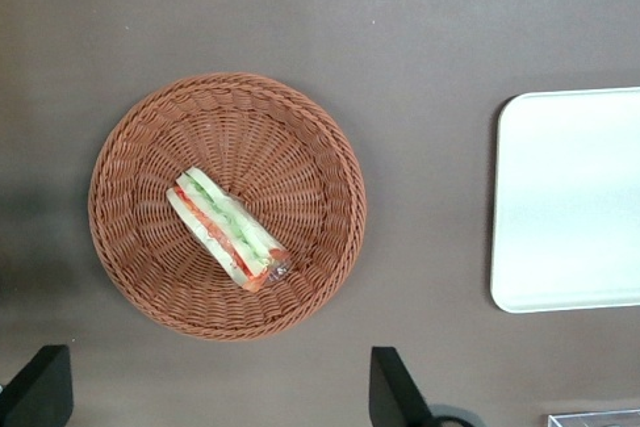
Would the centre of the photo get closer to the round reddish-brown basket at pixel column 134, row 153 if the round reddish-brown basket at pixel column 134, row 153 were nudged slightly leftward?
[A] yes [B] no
[B]
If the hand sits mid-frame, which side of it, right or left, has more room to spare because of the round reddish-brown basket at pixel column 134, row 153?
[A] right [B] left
[A]
